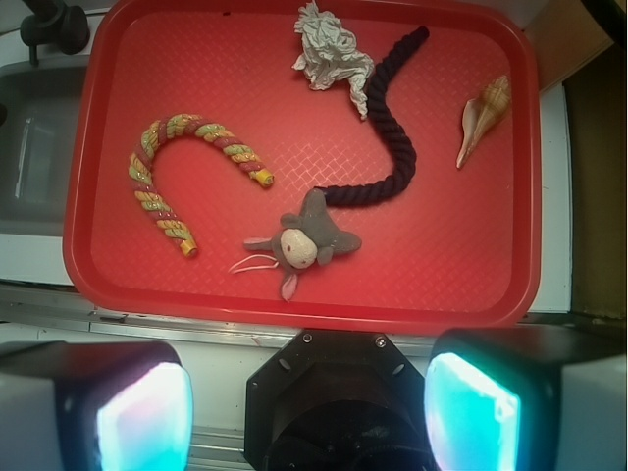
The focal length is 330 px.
need distance the spot at <126, 202> to the tray at <471, 264>
Answer in cm. Just the number.
31.4
please estimate depth for the spot at <114, 120>
Answer in cm. Just the number.
29.2
Where in the image do you see a shell, and how far from the camera (in cm)?
<481, 119>, 27.0 centimeters
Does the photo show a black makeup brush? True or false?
False
Quick one: depth of the spot at <18, 72>? Answer in cm. Just the number.
30.4
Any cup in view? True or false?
False
